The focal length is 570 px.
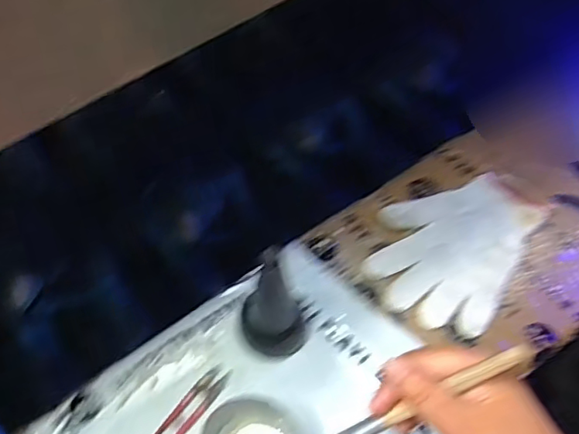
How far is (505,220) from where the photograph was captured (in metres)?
0.640

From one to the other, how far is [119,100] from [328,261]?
380mm

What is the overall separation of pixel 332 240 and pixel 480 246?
0.514 feet

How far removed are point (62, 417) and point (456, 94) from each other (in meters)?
0.656

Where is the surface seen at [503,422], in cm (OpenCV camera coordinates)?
(12.3, 12.0, 32.7)

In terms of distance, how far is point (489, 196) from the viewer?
0.650 meters

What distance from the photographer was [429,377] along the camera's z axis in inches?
13.33

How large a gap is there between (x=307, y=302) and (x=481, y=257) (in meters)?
0.192

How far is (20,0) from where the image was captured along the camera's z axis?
0.664m

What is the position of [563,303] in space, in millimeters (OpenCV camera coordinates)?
(278, 92, 600)

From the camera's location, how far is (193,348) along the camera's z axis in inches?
21.36

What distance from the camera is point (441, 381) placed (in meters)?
0.339

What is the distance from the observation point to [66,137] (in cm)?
73.0

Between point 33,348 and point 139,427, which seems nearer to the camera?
point 139,427

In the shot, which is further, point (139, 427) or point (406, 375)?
point (139, 427)

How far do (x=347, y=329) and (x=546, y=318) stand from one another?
0.657ft

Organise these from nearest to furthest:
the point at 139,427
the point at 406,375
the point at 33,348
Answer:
1. the point at 406,375
2. the point at 139,427
3. the point at 33,348

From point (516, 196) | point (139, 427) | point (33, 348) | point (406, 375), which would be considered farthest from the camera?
point (516, 196)

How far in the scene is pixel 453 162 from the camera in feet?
2.284

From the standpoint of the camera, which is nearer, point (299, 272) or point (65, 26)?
point (299, 272)

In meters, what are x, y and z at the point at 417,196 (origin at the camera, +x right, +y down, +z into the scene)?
(0.144, -0.019, 0.670)

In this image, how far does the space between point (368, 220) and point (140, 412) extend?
0.322 metres

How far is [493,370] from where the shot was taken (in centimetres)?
33.5
